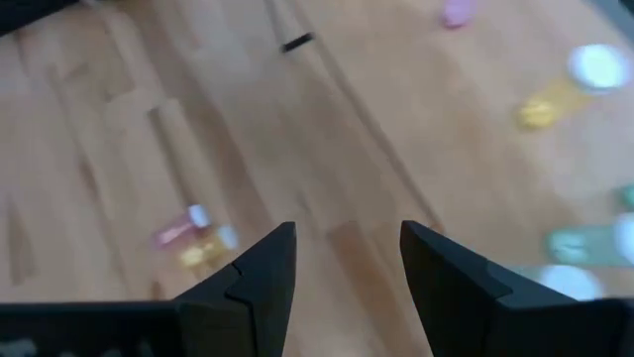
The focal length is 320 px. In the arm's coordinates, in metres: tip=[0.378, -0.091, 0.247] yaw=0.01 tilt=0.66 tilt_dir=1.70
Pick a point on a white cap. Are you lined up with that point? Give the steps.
White cap: at (597, 62)
Going straight down, the gripper lands at: (353, 263)
Offset right in the picture: about 0.129 m
Offset up in the picture: about 0.094 m
Picture right, in the arm's axes = (cos(yaw), sin(yaw)) = (cos(0.01), sin(0.01)) = (1.000, 0.010)
Picture up, in the arm's axes = (-sin(yaw), cos(yaw)) = (-0.010, 1.000)
Move = offset right * picture right + offset up * picture up = 0.129 * (1.000, 0.010) + 0.094 * (-0.010, 1.000) = (0.128, 0.095) m
Goal = tip + move = (0.378, -0.091) + (0.128, 0.095) = (0.506, 0.004) m
Length of the move = sqrt(0.128^2 + 0.095^2) = 0.159 m
Lined up (within 0.02 m)? 0.159 >= 0.02, so no
